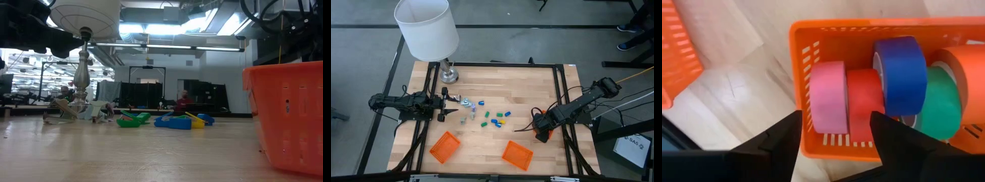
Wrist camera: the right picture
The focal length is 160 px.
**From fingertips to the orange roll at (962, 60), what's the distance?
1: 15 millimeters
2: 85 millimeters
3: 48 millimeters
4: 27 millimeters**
2

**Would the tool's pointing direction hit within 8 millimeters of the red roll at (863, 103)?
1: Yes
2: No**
2

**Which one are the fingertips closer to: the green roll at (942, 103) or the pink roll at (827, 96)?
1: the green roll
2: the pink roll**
2

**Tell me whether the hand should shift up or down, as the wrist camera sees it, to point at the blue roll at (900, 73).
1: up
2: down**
1

